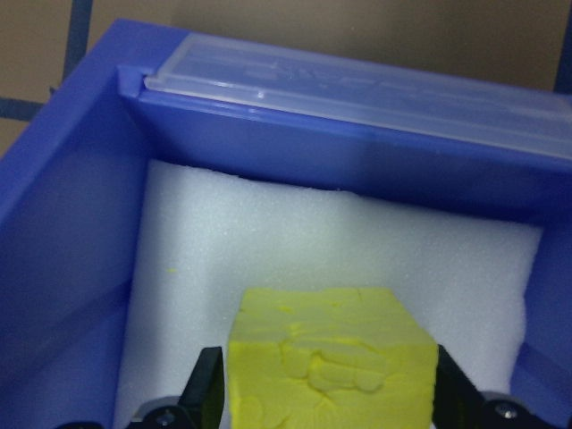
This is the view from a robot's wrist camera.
<question>the depth at pixel (398, 335)? No need to be exact. Answer in a sentence.</question>
<answer>The z-distance from the camera to pixel (398, 335) is 0.14 m.</answer>
<question>For this image, determine the depth of pixel (207, 289). No need to be exact. Answer in a sentence.</question>
<answer>The depth at pixel (207, 289) is 0.19 m.</answer>
<question>quick q: the yellow block at pixel (330, 357) under 0.3 m from the cam? Answer yes or no.</question>
<answer>Yes.</answer>
<question>i need the depth for pixel (259, 310)
No need to be exact. Answer in a sentence.</question>
<answer>The distance from the camera to pixel (259, 310) comes out to 0.16 m.</answer>
